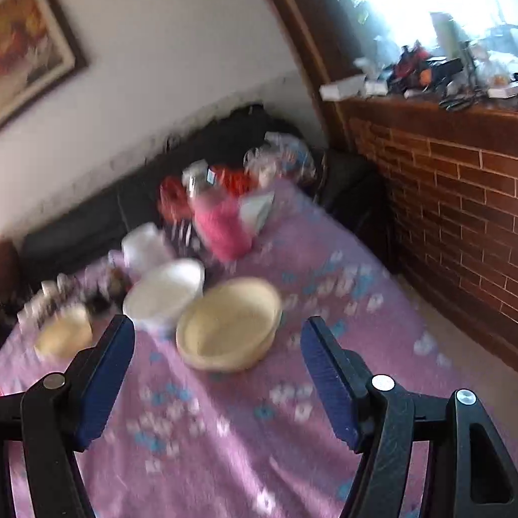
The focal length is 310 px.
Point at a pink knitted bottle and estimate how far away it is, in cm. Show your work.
Location: (222, 230)
Endpoints: (197, 162), (235, 260)
Size in pixels = √((235 - 197)² + (260 - 162)²) = 105 px
Physical size ≈ 20.0 cm
Distance = focal length · physical size / size in pixels = 310 · 20.0 / 105 = 59.0 cm
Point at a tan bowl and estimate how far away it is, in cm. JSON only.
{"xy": [225, 332], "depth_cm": 43.4}
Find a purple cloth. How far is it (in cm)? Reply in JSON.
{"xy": [197, 457], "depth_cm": 27.7}
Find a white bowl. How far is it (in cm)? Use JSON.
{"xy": [155, 303], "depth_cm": 53.9}
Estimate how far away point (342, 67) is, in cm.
125.4
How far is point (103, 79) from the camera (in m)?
1.61
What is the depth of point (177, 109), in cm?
174.9
